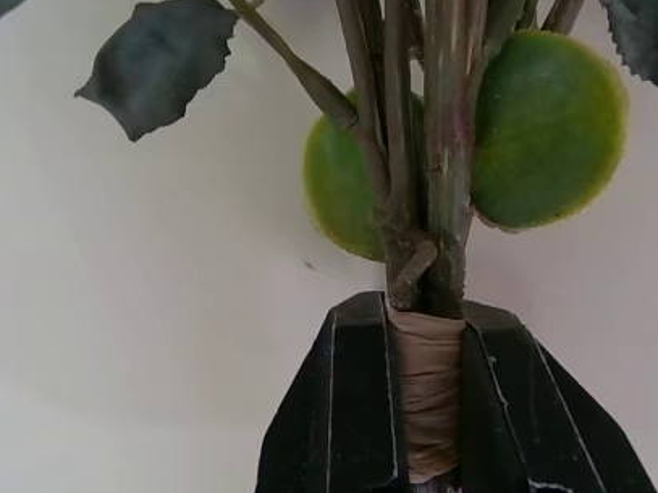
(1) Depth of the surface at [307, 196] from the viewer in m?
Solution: ~0.101 m
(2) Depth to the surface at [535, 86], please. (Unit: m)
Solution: ~0.087 m
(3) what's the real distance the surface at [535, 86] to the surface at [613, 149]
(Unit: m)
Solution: ~0.014 m
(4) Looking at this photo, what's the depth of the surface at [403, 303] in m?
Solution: ~0.089 m
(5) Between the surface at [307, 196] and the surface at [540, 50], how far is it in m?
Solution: ~0.040 m
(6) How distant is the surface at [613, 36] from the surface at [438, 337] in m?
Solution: ~0.060 m
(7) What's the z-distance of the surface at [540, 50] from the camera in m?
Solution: ~0.088 m
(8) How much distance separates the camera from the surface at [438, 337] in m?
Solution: ~0.085 m
